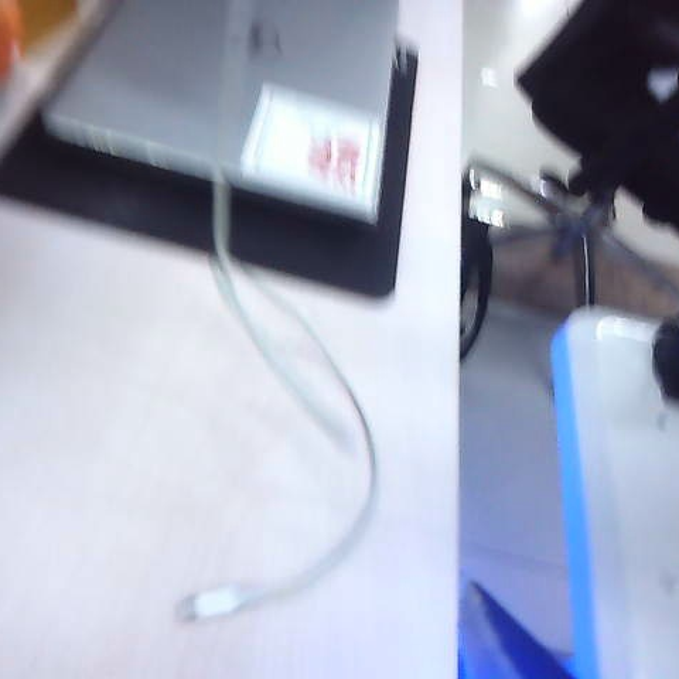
**how do i move the hand so it points straight at the free plug seen at x=210, y=607, left/right and up/down**
Left by 0.8 inches, down by 6.6 inches

**How much reach is still needed along the approach axis to get level with the free plug seen at x=210, y=607?**
5.2 inches

